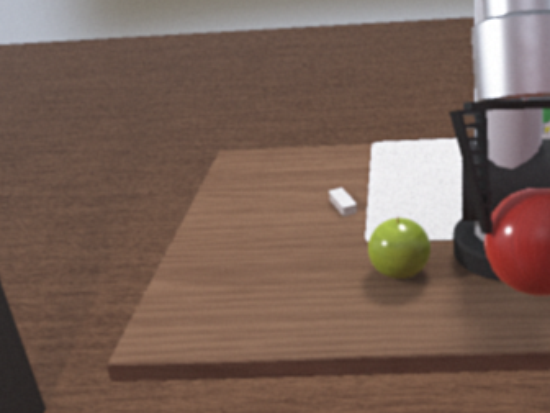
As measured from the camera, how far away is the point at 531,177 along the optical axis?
2.625 ft

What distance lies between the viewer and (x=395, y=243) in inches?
33.61

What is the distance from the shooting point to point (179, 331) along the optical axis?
86.6 centimetres

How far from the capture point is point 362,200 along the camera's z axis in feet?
3.572

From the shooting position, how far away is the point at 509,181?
31.74 inches

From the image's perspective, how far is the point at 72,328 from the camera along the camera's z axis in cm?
241.3

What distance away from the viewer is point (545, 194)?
1.591 feet
